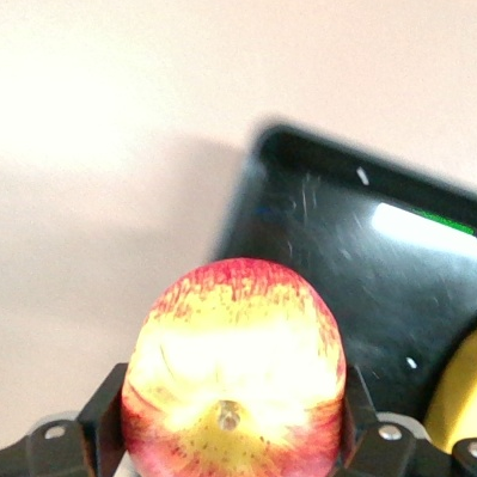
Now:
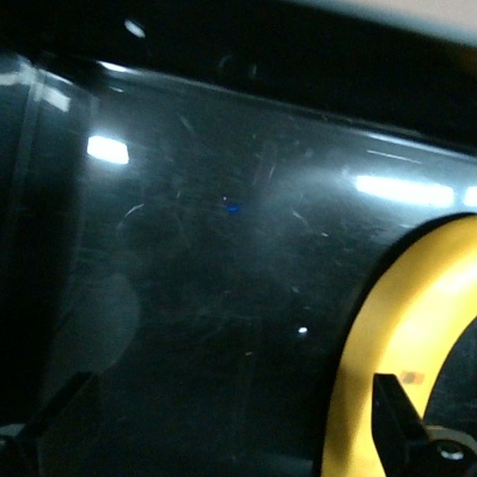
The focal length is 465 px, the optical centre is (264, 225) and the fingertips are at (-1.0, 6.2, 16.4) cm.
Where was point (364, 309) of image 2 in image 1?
[460, 353]
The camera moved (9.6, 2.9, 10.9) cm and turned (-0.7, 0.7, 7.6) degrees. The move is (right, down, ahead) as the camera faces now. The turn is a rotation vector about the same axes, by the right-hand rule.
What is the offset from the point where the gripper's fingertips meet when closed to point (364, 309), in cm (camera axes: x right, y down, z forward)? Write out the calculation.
Same point in image 1: (460, 353)
Lens distortion: small
With the camera's turn undone = (460, 353) rotated by (0.7, -0.7, -7.6) degrees = (467, 320)
Disparity in x = 467 - 364 = 103 px
Pixels from centre = 467 - 264 = 203 px
Depth = (focal length * move right - pixels from centre * move ahead) / disparity = (465 * 9.6 - 203 * 10.9) / 103 = (4464 - 2212.7) / 103 = 2251.3 / 103 = 21.9 cm
Right of the camera = (x - centre x) * depth / focal length = (364 - 264) * 21.9 / 465 = 4.7 cm
Down from the camera = (y - centre y) * depth / focal length = (309 - 225) * 21.9 / 465 = 4.0 cm
Offset = (right, down, depth) - fingertips = (4.7, 4.0, 21.9) - (-1.0, 6.2, 16.4) = (5.7, -2.2, 5.5) cm
Would the fingertips close on that exact spot? no
